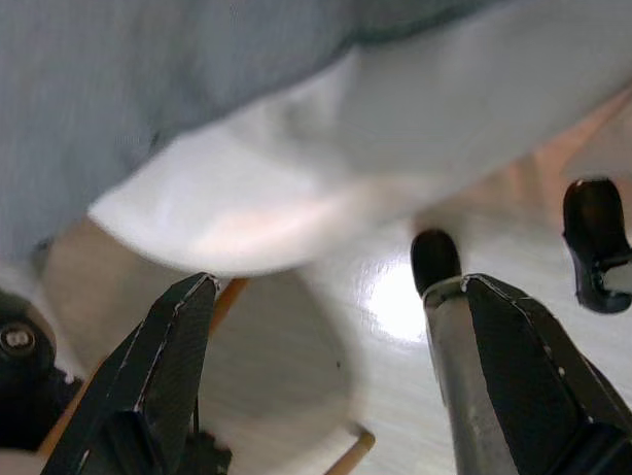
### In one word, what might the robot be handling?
Fabric

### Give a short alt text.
Blurry grey and white fabric above gripper fingers

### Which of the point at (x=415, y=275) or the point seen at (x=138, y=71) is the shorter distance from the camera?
point seen at (x=138, y=71)

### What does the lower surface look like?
It is a pale, shiny surface with a bright patch of reflected light.

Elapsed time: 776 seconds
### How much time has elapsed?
The elapsed time is 776 seconds.

